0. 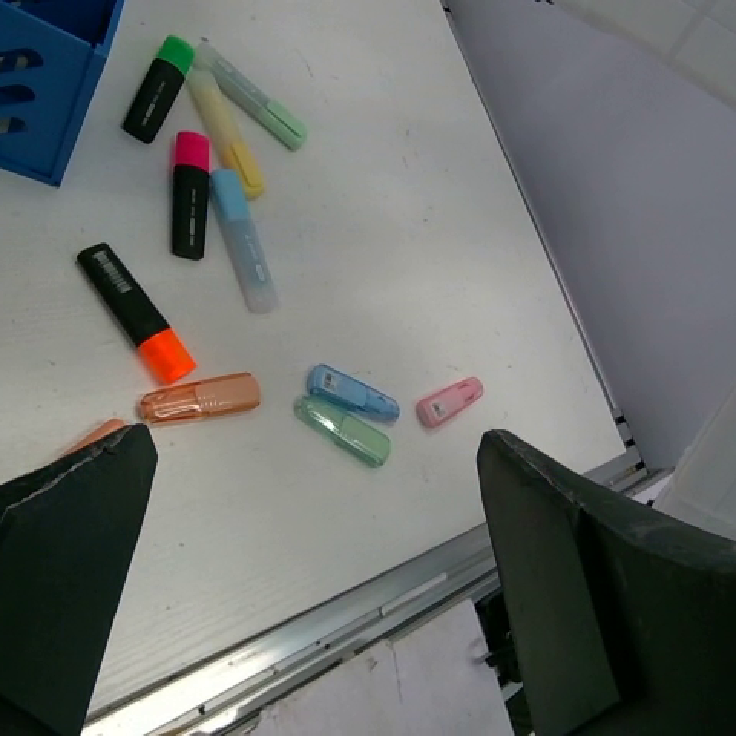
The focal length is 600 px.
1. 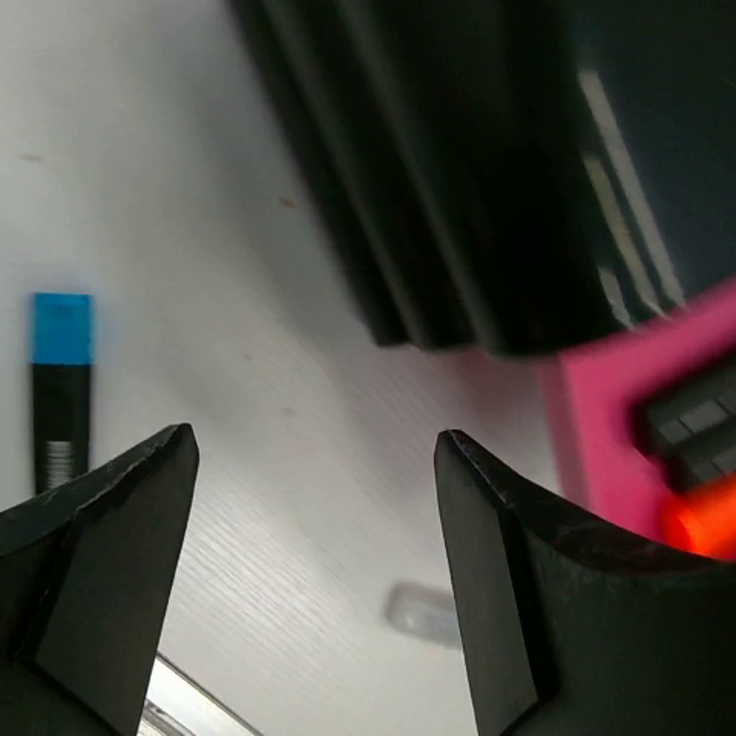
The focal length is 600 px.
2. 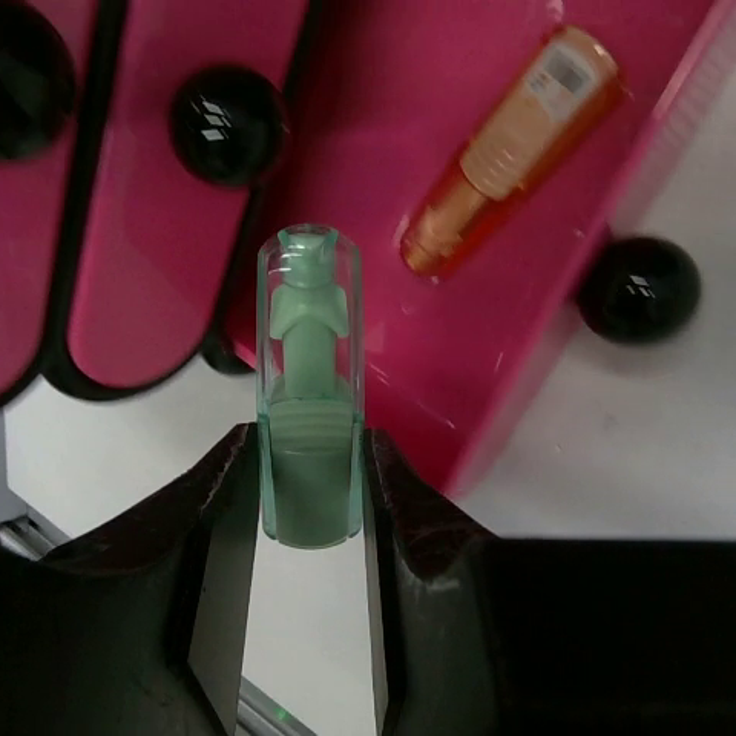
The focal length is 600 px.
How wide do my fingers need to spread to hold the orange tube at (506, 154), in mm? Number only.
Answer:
24
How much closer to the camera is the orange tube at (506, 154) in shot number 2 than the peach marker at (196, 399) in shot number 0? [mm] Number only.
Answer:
226
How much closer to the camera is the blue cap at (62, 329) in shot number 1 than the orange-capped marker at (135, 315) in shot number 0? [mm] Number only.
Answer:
118
